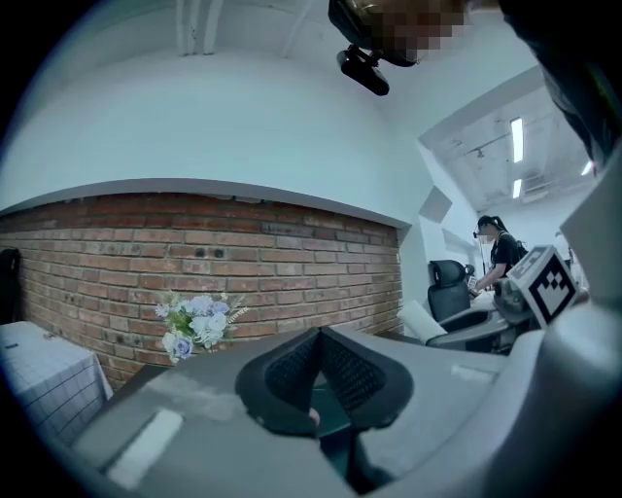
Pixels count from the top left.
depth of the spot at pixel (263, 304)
52.7 cm
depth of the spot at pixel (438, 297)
59.5 cm
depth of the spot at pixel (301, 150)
56.2 cm
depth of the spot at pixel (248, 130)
46.7 cm
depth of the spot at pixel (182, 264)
42.2 cm
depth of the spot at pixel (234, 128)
44.3 cm
